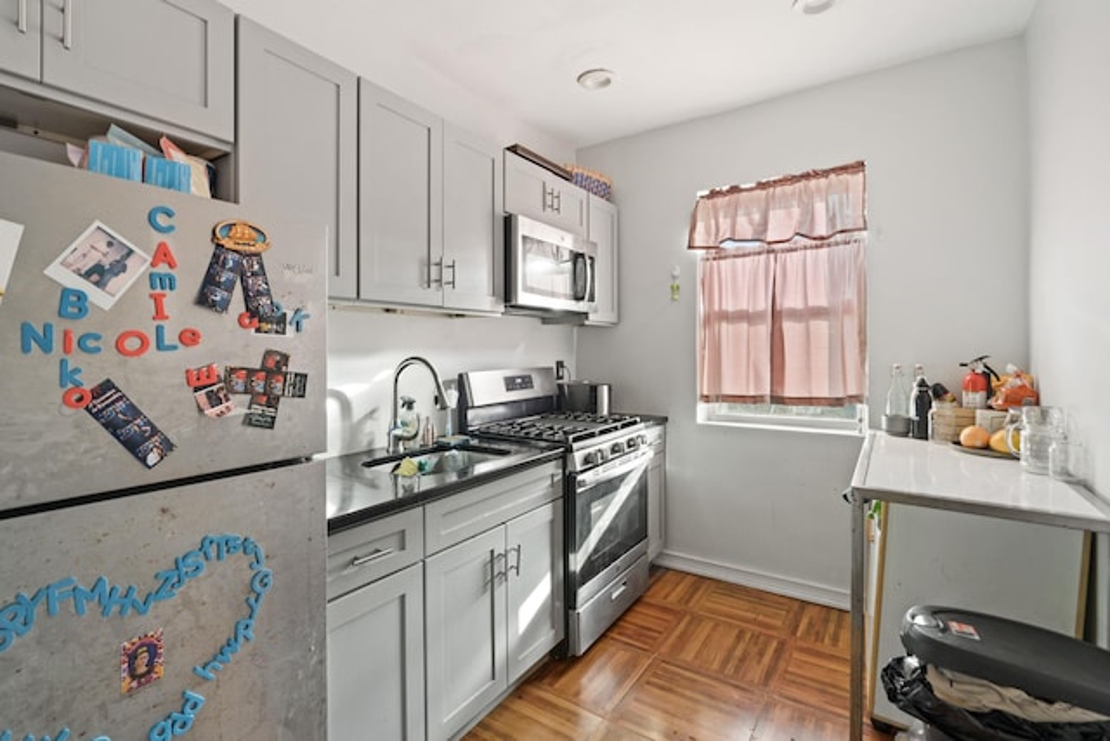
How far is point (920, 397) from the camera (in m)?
2.320
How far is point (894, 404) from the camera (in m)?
2.504
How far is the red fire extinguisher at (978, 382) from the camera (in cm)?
214.5
